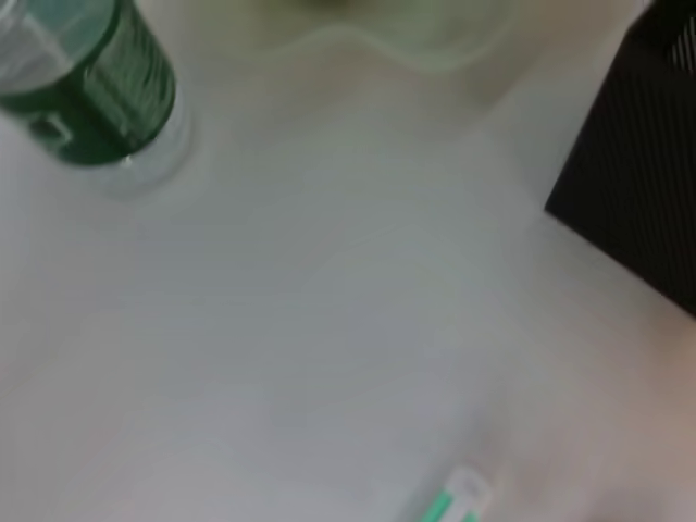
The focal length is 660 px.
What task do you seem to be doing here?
Unclear, perhaps handling items on a tabletop
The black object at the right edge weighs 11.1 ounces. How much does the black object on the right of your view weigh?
The black object on the right weighs 11.1 ounces.
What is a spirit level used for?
A spirit level is used to check whether a surface is perfectly horizontal or vertical.
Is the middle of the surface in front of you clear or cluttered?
The middle of the surface is clear.
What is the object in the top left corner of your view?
A clear bottle with a green label
Any idea how far the bottle at pixel x=91, y=94 is from the holder at pixel x=643, y=185 (metres)?
0.176
